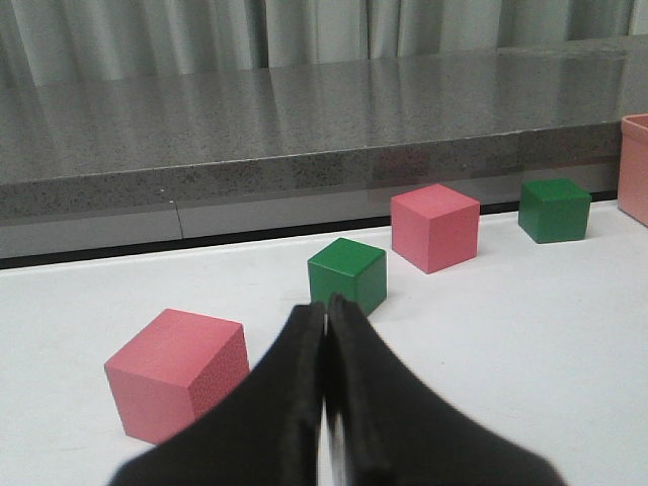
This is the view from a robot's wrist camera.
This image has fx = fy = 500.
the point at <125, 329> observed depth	0.428m.
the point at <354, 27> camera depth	1.023m.
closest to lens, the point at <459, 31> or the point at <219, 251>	The point at <219, 251>.
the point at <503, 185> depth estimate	0.561m.
